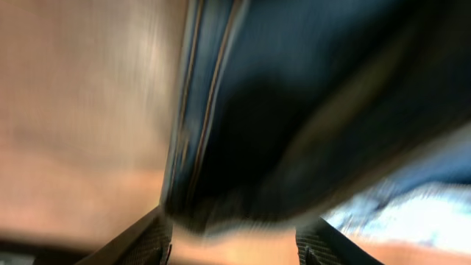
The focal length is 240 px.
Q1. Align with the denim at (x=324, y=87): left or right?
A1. The denim at (x=324, y=87)? right.

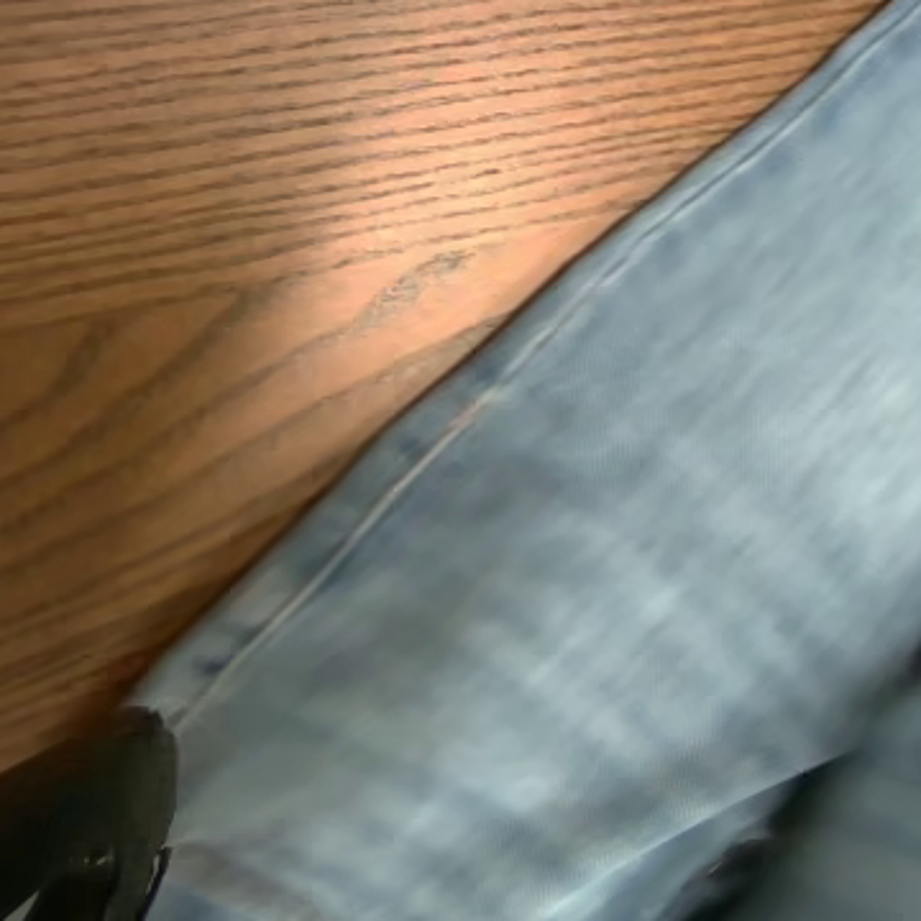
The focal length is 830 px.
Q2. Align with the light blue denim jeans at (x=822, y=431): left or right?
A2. The light blue denim jeans at (x=822, y=431)? right.

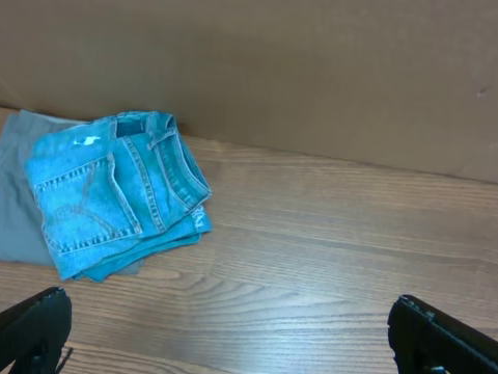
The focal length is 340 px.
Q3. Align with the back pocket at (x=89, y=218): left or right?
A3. The back pocket at (x=89, y=218)? left.

